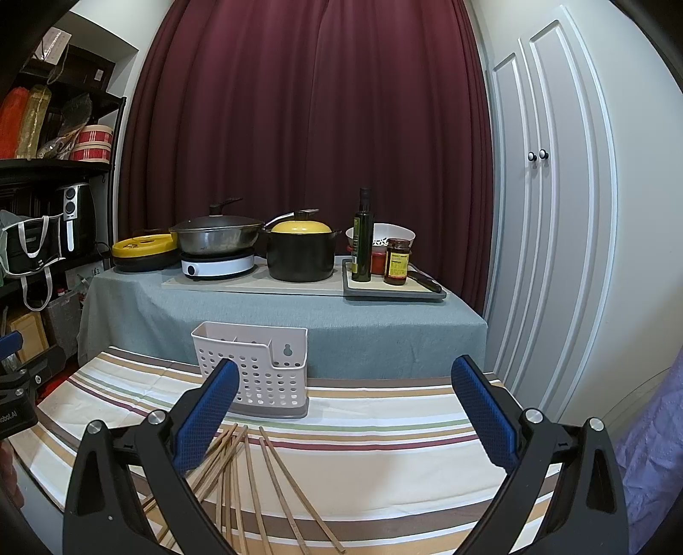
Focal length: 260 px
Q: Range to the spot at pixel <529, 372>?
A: About 0.737 meters from the camera.
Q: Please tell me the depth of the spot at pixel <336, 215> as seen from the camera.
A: Roughly 1.074 meters from the viewpoint.
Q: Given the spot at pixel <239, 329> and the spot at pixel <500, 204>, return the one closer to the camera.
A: The closer one is the spot at pixel <239, 329>.
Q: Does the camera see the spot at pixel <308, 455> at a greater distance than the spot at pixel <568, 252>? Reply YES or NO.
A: NO.
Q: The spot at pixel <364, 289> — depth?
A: Roughly 0.690 meters from the viewpoint.
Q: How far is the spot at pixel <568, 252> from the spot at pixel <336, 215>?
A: roughly 0.897 meters
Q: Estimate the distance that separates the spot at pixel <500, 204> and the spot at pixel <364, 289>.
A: I get 0.771 meters.
